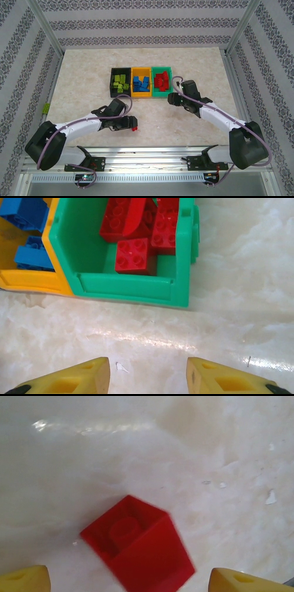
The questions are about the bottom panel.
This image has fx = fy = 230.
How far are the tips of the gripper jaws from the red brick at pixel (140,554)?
Roughly 1.3 cm
